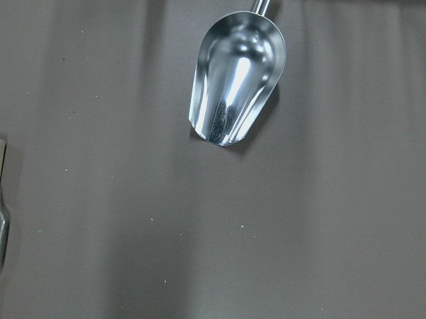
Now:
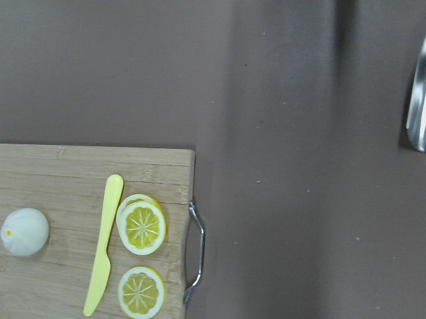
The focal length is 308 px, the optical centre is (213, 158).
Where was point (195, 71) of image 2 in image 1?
[13, 61]
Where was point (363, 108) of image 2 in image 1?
[163, 103]
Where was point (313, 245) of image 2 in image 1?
[113, 228]
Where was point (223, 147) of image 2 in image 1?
[35, 136]
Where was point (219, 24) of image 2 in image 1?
[41, 19]
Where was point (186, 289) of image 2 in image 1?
out of view
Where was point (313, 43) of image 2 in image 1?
[125, 43]
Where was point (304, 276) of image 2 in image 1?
[103, 259]
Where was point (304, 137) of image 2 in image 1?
[112, 127]
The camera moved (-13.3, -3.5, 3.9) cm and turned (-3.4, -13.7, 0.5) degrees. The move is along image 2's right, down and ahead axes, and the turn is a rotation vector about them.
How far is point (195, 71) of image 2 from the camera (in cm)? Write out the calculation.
Same point in image 1: (13, 61)
Lens distortion: small
Without the rotation = (13, 61) rotated by (3.4, 13.7, -0.5) degrees = (102, 54)
Parallax in x = 102 - 195 = -93 px
Pixels from centre = 102 - 213 = -111 px
Depth = (focal length * move right - pixels from centre * move ahead) / parallax = (308 * (-13.3) - (-111) * 3.9) / (-93) = (-4096.4 - (-432.9)) / (-93) = -3663.5 / (-93) = 39.4 cm
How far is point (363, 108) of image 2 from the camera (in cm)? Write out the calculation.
Same point in image 1: (163, 103)
Lens distortion: small
Without the rotation = (163, 103) rotated by (3.4, 13.7, -0.5) degrees = (236, 85)
Parallax in x = 236 - 363 = -127 px
Pixels from centre = 236 - 213 = 23 px
Depth = (focal length * move right - pixels from centre * move ahead) / parallax = (308 * (-13.3) - 23 * 3.9) / (-127) = (-4096.4 - 89.7) / (-127) = -4186.1 / (-127) = 33.0 cm
